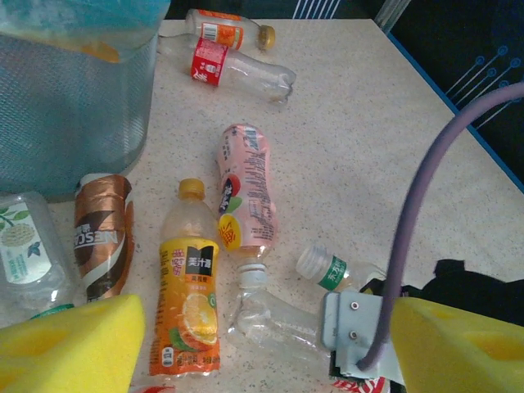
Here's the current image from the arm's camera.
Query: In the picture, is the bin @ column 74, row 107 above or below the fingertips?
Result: Above.
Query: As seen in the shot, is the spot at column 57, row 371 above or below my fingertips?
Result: Below.
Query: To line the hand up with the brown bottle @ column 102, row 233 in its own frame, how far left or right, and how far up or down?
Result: 15.5 centimetres left / 9.5 centimetres down.
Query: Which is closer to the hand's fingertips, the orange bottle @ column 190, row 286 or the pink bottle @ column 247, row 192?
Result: The orange bottle.
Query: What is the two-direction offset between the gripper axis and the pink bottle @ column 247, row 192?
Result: 2.2 centimetres left / 8.9 centimetres down.
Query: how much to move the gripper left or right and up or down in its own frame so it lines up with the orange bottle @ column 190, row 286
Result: 7.2 centimetres left / 13.9 centimetres down.
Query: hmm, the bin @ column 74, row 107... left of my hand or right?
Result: Left.
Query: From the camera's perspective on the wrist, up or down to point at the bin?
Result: Up.
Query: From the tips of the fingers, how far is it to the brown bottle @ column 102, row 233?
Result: 25.6 centimetres.
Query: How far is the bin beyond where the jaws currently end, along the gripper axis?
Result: 18.9 centimetres.
